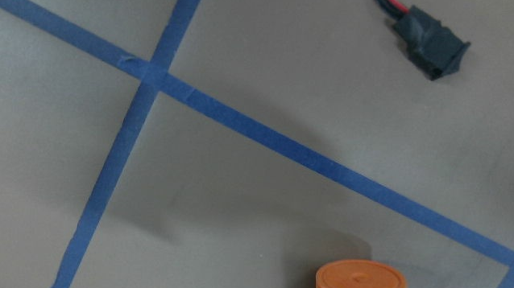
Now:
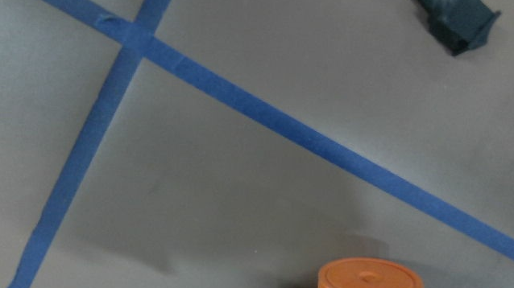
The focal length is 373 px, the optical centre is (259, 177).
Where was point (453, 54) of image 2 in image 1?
[432, 78]
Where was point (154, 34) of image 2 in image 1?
[168, 71]
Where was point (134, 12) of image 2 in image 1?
[150, 53]
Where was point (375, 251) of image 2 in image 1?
[367, 253]
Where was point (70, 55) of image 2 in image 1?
[97, 91]
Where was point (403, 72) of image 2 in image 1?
[387, 96]
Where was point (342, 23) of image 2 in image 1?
[332, 55]
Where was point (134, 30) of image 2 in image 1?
[150, 68]
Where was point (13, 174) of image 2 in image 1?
[51, 193]
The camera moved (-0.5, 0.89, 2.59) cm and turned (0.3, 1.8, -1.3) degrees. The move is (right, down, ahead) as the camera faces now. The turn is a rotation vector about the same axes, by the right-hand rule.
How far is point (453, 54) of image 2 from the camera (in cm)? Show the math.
In image 1: (432, 78)
Lens distortion: small
Without the rotation = (432, 78) rotated by (-0.3, -1.8, 1.3) degrees = (420, 85)
Disparity in x = 420 - 453 = -33 px
Pixels from centre = 420 - 259 = 161 px
Depth = (focal length * move right - pixels from centre * move ahead) / disparity = (373 * (-0.5) - 161 * 2.59) / (-33) = (-186.5 - 416.99) / (-33) = -603.49 / (-33) = 18.3 cm
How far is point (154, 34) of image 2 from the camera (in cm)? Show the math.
In image 1: (168, 71)
Lens distortion: small
Without the rotation = (168, 71) rotated by (-0.3, -1.8, 1.3) degrees = (158, 70)
Disparity in y = 70 - 34 = 36 px
Pixels from centre = 70 - 177 = -107 px
Depth = (focal length * move down - pixels from centre * move ahead) / disparity = (373 * 0.89 - (-107) * 2.59) / 36 = (331.97 - (-277.13)) / 36 = 609.1 / 36 = 16.9 cm
